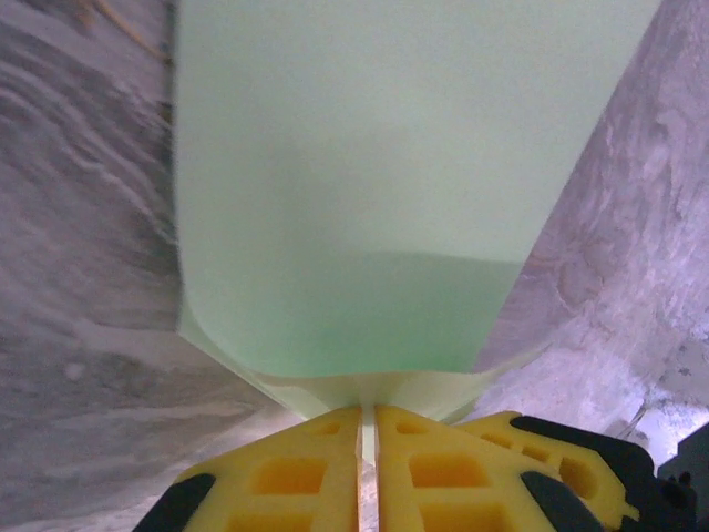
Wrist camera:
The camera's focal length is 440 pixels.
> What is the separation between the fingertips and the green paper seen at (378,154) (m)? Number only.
0.058
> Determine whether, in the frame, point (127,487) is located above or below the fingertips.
below
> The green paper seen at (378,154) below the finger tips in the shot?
no
